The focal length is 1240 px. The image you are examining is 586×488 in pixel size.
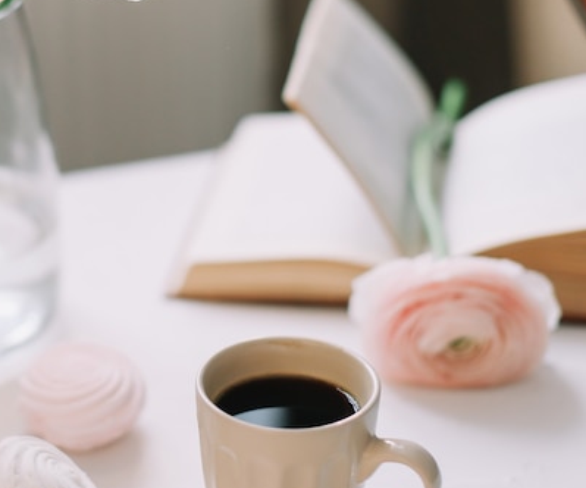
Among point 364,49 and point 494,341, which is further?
point 364,49

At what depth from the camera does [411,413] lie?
2.72 feet

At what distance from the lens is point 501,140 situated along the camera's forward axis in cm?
107

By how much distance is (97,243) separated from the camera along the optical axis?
106 centimetres

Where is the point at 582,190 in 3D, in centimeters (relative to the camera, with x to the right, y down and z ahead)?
(22, -4, 95)

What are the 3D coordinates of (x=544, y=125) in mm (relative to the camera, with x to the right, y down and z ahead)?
(213, -100, 1059)

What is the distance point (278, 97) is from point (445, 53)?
0.91 ft

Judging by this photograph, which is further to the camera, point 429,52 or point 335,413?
point 429,52

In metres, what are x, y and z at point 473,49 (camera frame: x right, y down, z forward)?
(0.27, -0.30, 1.89)

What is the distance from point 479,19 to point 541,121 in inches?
32.6

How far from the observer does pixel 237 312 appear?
0.95 metres

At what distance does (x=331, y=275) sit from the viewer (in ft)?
3.09

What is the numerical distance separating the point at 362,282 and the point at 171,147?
0.95 metres

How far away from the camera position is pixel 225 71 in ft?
5.71

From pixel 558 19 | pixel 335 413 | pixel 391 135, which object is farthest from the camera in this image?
pixel 558 19

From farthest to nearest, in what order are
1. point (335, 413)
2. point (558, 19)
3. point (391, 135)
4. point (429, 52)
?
point (429, 52) → point (558, 19) → point (391, 135) → point (335, 413)

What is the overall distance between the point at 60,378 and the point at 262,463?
20 centimetres

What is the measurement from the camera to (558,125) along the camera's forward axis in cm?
105

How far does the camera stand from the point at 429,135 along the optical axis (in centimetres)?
110

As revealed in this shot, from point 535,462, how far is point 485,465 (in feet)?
0.10

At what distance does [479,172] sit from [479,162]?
0.02 m

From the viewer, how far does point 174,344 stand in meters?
0.91

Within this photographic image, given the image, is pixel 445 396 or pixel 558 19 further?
pixel 558 19
